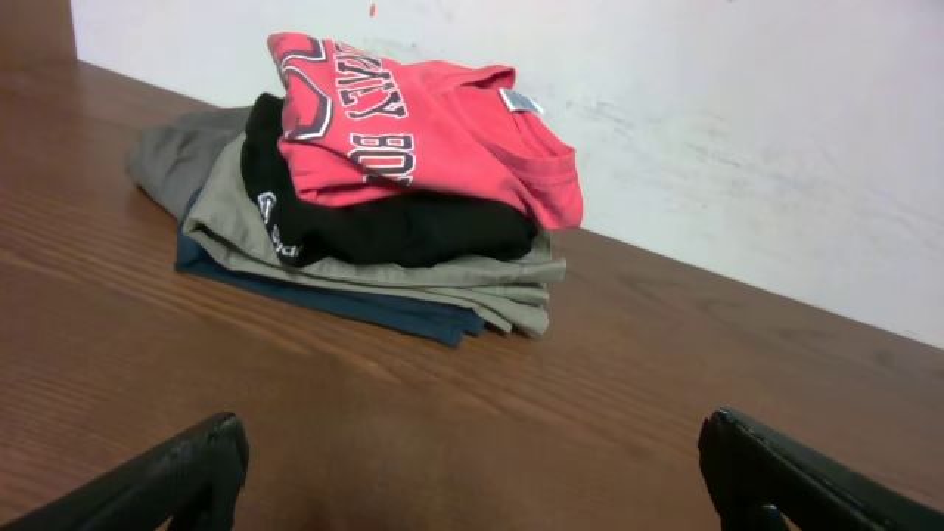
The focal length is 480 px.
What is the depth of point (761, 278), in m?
0.620
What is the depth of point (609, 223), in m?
0.605
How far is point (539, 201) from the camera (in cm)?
37.8
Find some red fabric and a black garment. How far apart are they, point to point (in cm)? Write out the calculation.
Red fabric: pixel (394, 126), depth ≈ 34.3 cm
Black garment: pixel (418, 229), depth ≈ 34.0 cm
Gap in the image plane ≈ 7.6 cm
Depth gap = 34.3 − 34.0 = 0.3 cm
Total distance = √(gap in the image plane² + depth gap²) = √(7.6² + 0.3²) = 7.6 cm
